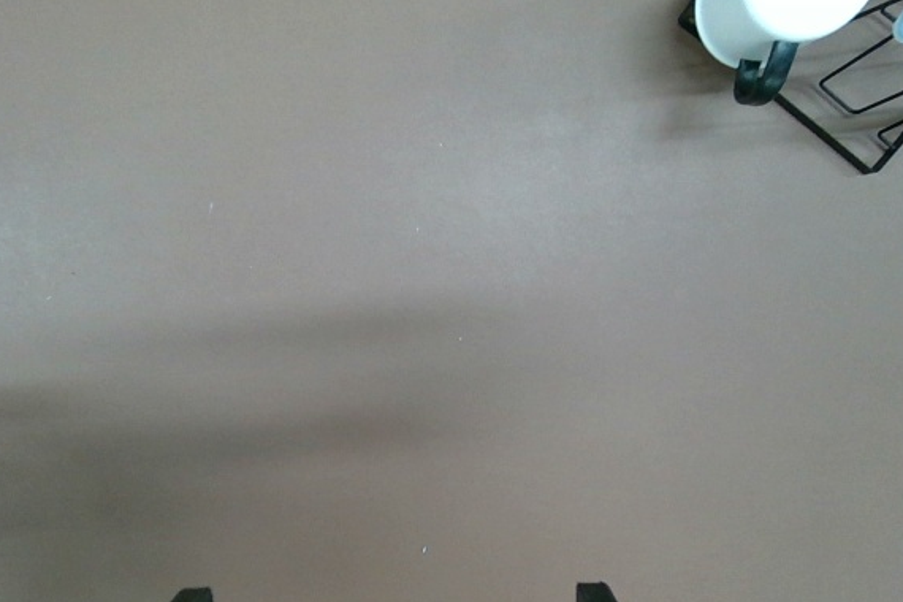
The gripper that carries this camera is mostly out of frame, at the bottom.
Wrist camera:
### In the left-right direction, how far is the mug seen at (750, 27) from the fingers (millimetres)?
right: 222

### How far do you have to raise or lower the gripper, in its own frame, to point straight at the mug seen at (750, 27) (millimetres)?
up: 260

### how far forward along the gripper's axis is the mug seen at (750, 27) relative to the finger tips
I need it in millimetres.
273

